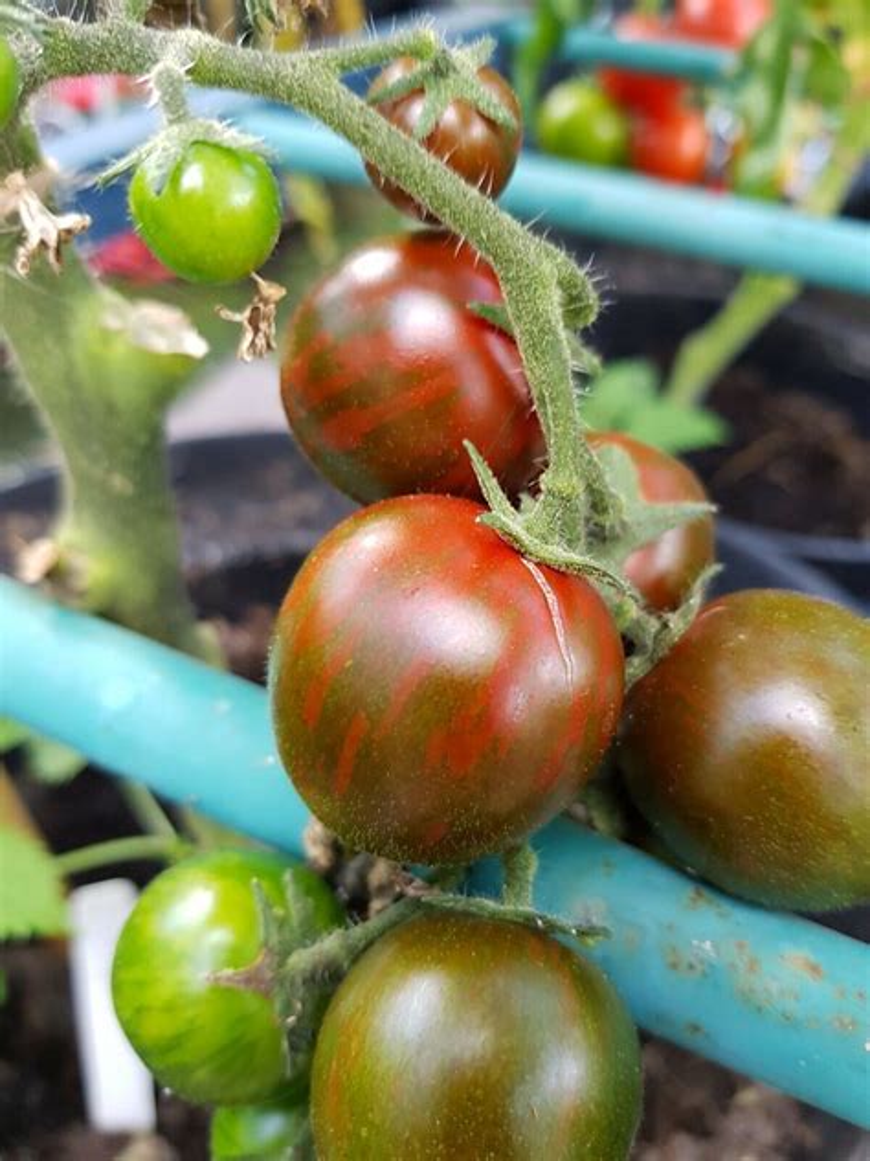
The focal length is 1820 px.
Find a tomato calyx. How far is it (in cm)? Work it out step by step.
Location: (448, 87)
Edge pixels: (369, 94), (485, 87)
Apparent span = √((485 − 369)² + (94 − 87)²) = 116 px
Actual span ≈ 1.4 cm
Distance = focal length × actual span / apparent span = 1820 × 1.4 / 116 = 22.0 cm
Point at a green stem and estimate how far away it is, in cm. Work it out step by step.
Location: (757, 285)
Edge pixels: (680, 403), (863, 112)
Apparent span = √((863 − 680)² + (403 − 112)²) = 344 px
Actual span ≈ 10.3 cm
Distance = focal length × actual span / apparent span = 1820 × 10.3 / 344 = 54.5 cm
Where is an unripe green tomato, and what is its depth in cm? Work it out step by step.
Location: (474, 1053)
Edge pixels: (316, 1049), (639, 1060)
Apparent span = √((639 − 316)² + (1060 − 1049)²) = 323 px
Actual span ≈ 3.8 cm
Distance = focal length × actual span / apparent span = 1820 × 3.8 / 323 = 21.4 cm
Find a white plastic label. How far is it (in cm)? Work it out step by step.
Location: (98, 1014)
Edge pixels: (90, 886), (118, 1132)
Apparent span = √((118 − 90)² + (1132 − 886)²) = 248 px
Actual span ≈ 4.2 cm
Distance = focal length × actual span / apparent span = 1820 × 4.2 / 248 = 30.8 cm
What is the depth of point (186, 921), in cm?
24.4
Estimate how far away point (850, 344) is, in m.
0.597
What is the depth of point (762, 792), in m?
0.224
